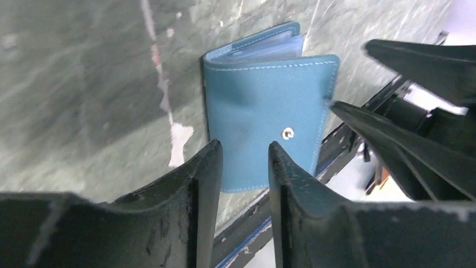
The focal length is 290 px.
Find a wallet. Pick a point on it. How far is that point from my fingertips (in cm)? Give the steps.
Where the fingertips would meet: at (244, 143), depth ~ 14.9 cm
Wallet: at (270, 85), depth ~ 16.1 cm
Ahead = object depth - fingertip depth = 16.1 - 14.9 = 1.2 cm
Right of the fingertips ~ 1.4 cm
Down from the fingertips ~ -3.0 cm
Straight-line distance = sqrt(ahead**2 + right**2 + down**2) = sqrt(1.2**2 + 1.4**2 + (-3.0)**2) = 3.5 cm
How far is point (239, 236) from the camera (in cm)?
30.6
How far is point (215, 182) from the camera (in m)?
0.120
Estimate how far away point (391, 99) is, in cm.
46.3
